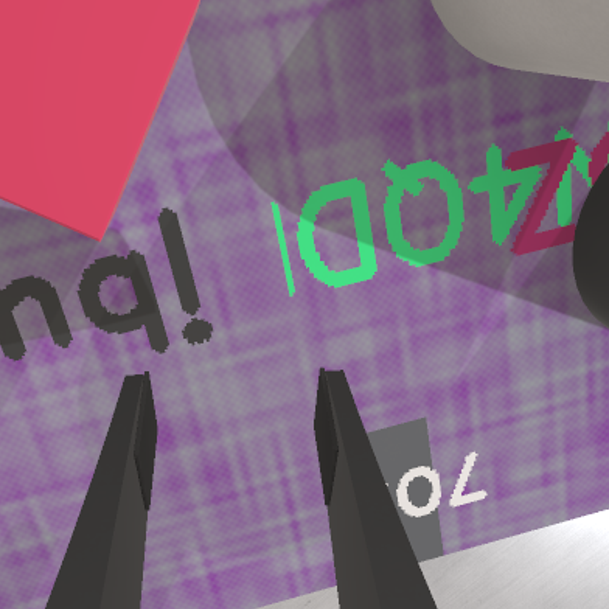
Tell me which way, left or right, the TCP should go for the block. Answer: Left
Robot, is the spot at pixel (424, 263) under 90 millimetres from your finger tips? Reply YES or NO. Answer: YES
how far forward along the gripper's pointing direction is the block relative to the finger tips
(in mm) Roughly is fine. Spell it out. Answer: Thirteen millimetres
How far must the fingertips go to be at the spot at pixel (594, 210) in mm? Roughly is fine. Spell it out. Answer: One hundred three millimetres
